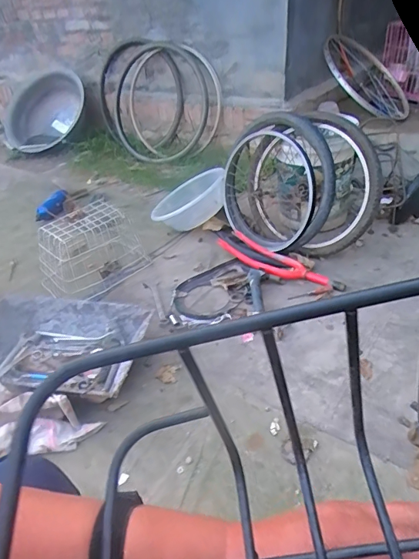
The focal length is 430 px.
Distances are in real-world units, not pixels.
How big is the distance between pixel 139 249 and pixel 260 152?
52.6cm

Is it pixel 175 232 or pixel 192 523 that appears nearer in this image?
pixel 192 523

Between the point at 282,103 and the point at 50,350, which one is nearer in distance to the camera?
the point at 50,350

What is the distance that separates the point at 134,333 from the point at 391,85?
1826mm

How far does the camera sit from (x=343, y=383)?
104.4 cm

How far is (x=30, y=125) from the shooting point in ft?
8.542

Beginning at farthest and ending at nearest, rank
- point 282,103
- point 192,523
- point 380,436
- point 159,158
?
1. point 159,158
2. point 282,103
3. point 380,436
4. point 192,523

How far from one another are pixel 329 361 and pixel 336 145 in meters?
0.666

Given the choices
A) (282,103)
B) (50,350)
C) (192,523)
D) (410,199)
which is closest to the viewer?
(192,523)

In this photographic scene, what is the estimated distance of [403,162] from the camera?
5.873ft

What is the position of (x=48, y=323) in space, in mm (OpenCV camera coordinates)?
(-470, 127, 1254)

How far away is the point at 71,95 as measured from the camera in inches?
90.57

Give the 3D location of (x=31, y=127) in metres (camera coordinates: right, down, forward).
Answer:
(-1.091, -0.931, 2.633)

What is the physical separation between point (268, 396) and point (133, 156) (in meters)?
1.558

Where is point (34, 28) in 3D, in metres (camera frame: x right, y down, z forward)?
(-0.787, -1.130, 1.934)

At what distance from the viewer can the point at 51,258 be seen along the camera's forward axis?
1425mm

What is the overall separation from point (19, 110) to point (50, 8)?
3.083 ft

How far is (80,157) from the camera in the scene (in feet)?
7.442

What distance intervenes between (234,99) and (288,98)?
0.883 ft

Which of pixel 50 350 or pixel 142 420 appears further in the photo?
pixel 50 350

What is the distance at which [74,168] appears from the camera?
2242 mm

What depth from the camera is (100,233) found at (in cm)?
152.3

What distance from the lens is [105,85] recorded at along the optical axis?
2.088 metres
